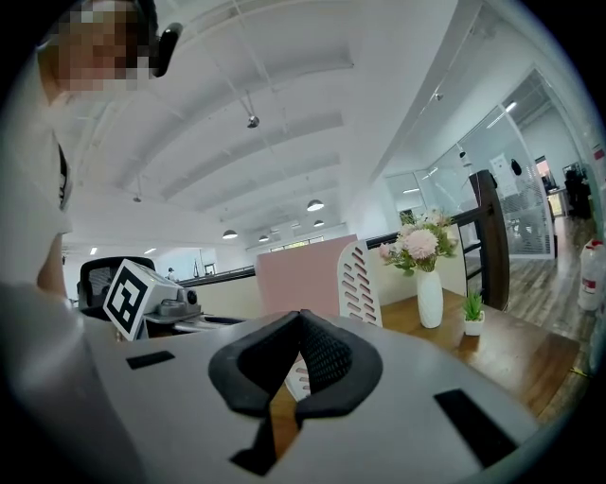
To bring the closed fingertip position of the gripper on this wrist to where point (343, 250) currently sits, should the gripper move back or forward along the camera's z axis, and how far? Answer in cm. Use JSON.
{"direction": "forward", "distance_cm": 19.0}

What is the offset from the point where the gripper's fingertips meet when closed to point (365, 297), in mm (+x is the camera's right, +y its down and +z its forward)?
(152, 79, 192)

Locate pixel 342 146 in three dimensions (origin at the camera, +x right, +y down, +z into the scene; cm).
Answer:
(105.8, -247.8, 334.9)

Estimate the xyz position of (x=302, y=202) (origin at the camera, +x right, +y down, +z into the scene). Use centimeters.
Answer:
(-0.2, -146.9, 555.4)

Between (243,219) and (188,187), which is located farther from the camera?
(243,219)

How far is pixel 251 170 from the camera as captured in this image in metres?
3.529

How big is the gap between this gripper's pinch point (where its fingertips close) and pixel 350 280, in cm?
21.2

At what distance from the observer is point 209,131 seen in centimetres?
204.2

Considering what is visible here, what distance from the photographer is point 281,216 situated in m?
5.964

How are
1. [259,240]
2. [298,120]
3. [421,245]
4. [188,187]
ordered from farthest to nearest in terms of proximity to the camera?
1. [259,240]
2. [188,187]
3. [298,120]
4. [421,245]

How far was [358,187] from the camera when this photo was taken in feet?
11.088

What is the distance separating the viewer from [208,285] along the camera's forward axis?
0.700m

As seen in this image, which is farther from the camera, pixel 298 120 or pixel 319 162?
pixel 319 162

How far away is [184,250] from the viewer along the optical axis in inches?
185.19

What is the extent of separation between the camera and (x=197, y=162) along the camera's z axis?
8.706ft

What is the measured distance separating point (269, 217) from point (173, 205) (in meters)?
3.674

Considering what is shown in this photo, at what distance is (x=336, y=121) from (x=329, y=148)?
0.831 m

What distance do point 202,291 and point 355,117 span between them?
332.4cm

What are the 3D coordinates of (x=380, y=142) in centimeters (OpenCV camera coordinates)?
(115.5, -145.5, 173.2)

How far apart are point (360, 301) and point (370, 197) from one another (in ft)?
11.307

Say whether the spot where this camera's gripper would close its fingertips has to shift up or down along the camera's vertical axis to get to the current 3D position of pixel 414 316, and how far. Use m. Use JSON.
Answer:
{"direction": "down", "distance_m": 0.208}

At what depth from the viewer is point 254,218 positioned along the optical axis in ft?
19.045

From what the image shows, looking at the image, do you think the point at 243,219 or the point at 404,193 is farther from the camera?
the point at 243,219

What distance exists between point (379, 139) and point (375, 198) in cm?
144.9

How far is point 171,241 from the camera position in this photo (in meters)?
3.830

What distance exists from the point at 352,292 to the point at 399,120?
6.503ft

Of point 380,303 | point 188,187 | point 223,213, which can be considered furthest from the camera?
point 223,213
